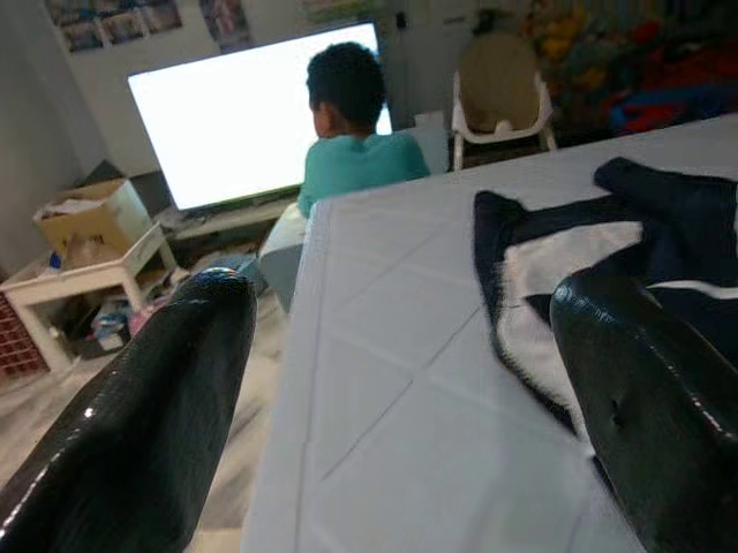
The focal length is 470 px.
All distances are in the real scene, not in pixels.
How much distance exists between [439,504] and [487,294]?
0.599ft

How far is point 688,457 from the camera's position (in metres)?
0.062

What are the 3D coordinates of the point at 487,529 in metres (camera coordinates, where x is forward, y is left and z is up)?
(0.188, -0.045, -0.102)

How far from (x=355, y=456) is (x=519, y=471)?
0.079m

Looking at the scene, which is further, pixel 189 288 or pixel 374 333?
pixel 374 333

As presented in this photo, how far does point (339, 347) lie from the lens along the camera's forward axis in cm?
33.3

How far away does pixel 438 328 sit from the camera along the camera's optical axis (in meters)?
0.329

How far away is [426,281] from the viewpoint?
401mm

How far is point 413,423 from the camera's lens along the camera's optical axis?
251mm

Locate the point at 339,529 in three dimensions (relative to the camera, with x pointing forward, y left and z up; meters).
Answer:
(0.201, 0.015, -0.109)

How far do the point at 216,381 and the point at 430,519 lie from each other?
15.5 centimetres

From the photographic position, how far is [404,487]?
21.4 cm

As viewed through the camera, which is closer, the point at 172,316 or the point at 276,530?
the point at 172,316

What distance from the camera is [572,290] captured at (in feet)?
0.313

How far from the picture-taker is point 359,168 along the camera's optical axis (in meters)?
1.011

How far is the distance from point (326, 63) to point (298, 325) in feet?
2.602

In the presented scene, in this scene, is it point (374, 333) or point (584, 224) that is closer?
point (374, 333)
